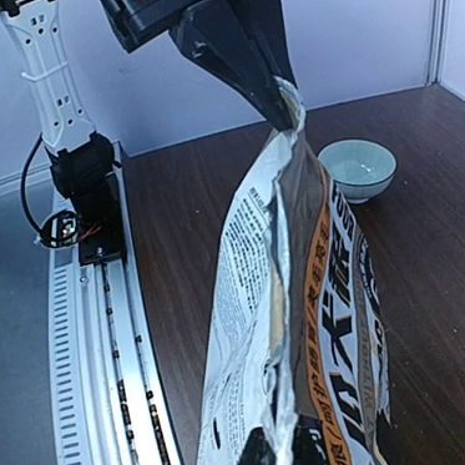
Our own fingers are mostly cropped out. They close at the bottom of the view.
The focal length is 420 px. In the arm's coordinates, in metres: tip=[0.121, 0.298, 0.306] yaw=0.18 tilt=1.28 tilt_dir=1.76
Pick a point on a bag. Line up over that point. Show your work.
Bag: pixel (277, 431)
Spot straight below the gripper: below the image
Gap right in the image ≈ -0.001 m
Gap up in the image ≈ -0.003 m
Image right, in the arm's axes = (cos(yaw), sin(yaw)) = (cos(0.18), sin(0.18)) = (0.984, 0.179)
Image up, in the arm's axes = (-sin(yaw), cos(yaw)) = (-0.179, 0.984)
Move = gap right × image right + gap up × image up = -0.001 × (0.984, 0.179) + (-0.003) × (-0.179, 0.984) = (0.000, -0.003) m
New position = tip + move = (0.121, 0.298) + (0.000, -0.003) = (0.121, 0.295) m
Distance to move = √(0.000² + (-0.003)²) = 0.003 m
Lined up to begin with (within 0.02 m)? 0.003 < 0.02, so yes
